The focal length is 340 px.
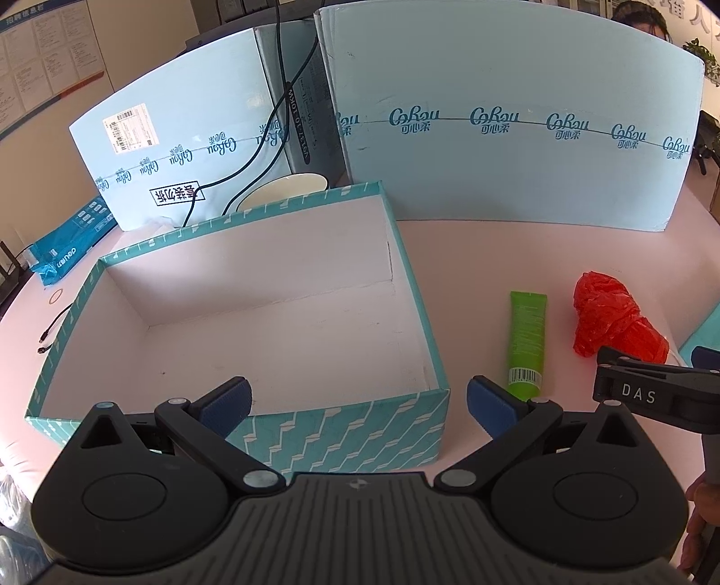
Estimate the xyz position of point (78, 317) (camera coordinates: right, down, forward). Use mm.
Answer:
(-260, 14, 233)

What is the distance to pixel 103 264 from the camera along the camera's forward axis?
276mm

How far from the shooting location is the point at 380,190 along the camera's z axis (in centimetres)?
25.7

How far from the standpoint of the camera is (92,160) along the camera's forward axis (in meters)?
0.43

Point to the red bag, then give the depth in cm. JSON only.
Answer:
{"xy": [617, 322], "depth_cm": 20.2}

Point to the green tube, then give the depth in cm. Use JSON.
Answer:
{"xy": [527, 344], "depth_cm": 24.9}

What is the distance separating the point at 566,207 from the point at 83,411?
0.56 metres

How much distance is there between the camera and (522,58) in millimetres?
230

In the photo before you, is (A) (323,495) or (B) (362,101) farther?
(B) (362,101)

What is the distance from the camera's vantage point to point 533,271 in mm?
318

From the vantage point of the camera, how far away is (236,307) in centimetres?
34.0

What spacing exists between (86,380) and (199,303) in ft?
0.49

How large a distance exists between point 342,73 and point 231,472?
1.120 ft

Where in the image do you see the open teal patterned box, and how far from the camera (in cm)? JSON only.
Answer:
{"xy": [351, 432], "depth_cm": 15.0}

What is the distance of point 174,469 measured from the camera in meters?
0.06

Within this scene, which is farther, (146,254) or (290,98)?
(290,98)

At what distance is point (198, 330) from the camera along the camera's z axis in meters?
0.33

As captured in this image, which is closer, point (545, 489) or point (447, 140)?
point (545, 489)

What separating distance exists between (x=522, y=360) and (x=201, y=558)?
254 millimetres

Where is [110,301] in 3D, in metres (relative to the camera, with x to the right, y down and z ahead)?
(-0.260, -0.001, 0.284)
